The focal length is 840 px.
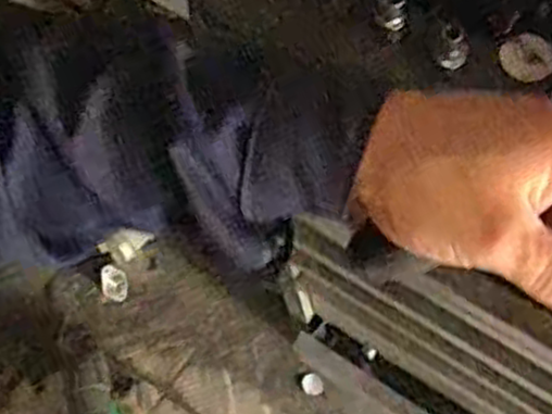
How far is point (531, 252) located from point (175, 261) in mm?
1308

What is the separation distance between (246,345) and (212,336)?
0.06 m

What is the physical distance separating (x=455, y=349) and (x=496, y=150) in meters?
0.54

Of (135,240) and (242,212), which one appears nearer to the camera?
(242,212)

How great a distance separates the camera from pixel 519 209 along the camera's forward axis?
1.022 ft

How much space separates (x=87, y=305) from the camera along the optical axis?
1613 mm

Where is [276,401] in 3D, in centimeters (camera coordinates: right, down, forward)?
(0.4, 33.3, 147.4)

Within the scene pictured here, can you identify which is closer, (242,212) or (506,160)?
(506,160)

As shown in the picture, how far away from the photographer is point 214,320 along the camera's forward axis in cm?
156.3

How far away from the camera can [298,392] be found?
1.48 metres

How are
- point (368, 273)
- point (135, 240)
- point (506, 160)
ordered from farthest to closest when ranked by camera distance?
point (135, 240) → point (368, 273) → point (506, 160)

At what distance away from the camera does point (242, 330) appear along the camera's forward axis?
155.0cm

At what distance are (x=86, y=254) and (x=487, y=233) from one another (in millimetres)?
1352

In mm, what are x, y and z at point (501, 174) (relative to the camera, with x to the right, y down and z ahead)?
(85, -12, 310)

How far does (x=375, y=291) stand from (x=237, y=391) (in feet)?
2.38

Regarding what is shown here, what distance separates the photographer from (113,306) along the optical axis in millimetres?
1609

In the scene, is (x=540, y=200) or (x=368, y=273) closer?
(x=540, y=200)

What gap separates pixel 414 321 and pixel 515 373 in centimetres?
11.7

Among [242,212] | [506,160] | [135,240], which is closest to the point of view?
[506,160]

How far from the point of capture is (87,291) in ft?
5.30

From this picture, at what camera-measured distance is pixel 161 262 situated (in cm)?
159.4

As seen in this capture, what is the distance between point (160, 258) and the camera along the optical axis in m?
1.59

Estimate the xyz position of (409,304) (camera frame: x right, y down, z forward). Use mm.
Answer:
(129, 95, 806)
